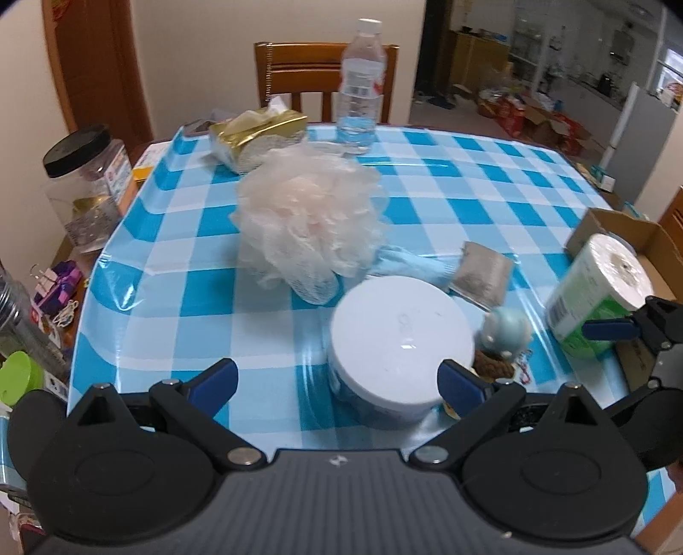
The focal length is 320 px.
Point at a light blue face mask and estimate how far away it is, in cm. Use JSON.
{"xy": [392, 261], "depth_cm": 30.2}
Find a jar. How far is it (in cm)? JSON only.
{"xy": [89, 170], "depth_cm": 24.7}
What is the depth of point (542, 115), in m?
2.279
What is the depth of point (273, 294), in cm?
30.3
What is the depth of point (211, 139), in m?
0.434
